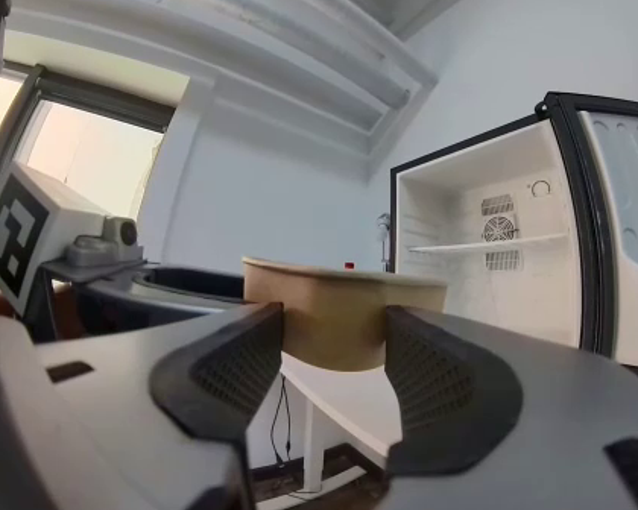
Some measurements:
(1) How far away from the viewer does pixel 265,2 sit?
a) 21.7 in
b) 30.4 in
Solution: a
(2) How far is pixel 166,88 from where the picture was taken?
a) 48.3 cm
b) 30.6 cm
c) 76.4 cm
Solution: c
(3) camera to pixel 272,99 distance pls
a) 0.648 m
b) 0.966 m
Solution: b
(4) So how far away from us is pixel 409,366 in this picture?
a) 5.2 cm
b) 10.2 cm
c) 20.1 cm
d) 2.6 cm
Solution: b
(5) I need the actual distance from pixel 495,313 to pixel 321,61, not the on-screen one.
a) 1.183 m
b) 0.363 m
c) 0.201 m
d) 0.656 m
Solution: a
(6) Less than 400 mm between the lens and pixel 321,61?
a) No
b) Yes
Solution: a
